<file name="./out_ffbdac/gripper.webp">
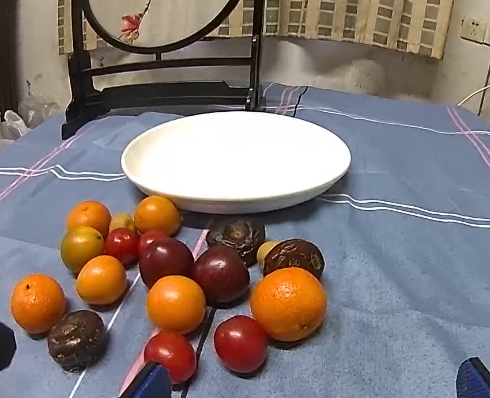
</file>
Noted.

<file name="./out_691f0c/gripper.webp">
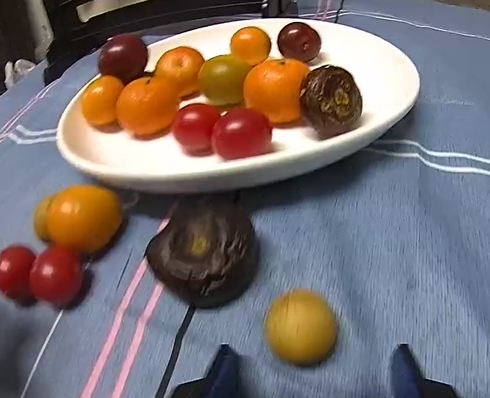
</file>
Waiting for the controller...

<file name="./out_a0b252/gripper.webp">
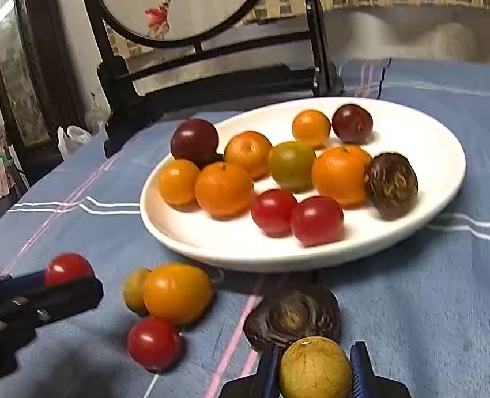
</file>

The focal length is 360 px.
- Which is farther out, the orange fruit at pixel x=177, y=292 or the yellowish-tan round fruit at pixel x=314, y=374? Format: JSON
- {"answer": "orange fruit"}
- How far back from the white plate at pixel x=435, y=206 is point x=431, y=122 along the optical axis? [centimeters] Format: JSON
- {"answer_cm": 10.0}
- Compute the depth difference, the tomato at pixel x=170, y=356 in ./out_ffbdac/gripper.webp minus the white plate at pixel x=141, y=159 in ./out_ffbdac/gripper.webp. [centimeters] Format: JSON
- {"answer_cm": -23.3}
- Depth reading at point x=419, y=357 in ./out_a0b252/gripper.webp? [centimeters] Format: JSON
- {"answer_cm": 13.6}
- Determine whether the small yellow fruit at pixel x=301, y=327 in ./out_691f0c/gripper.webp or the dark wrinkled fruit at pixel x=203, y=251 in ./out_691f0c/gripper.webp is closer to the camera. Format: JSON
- {"answer": "small yellow fruit"}
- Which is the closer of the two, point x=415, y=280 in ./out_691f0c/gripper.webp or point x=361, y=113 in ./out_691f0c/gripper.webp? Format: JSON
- {"answer": "point x=415, y=280 in ./out_691f0c/gripper.webp"}
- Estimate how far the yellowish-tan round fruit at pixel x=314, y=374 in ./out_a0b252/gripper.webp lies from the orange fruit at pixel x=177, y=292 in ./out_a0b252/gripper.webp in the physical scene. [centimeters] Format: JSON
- {"answer_cm": 11.1}
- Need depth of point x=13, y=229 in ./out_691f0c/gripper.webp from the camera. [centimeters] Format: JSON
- {"answer_cm": 21.4}
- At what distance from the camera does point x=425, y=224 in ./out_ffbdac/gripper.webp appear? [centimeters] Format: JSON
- {"answer_cm": 31.0}
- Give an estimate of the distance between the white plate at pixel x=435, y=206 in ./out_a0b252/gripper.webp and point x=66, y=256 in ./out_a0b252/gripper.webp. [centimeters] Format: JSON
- {"answer_cm": 20.5}
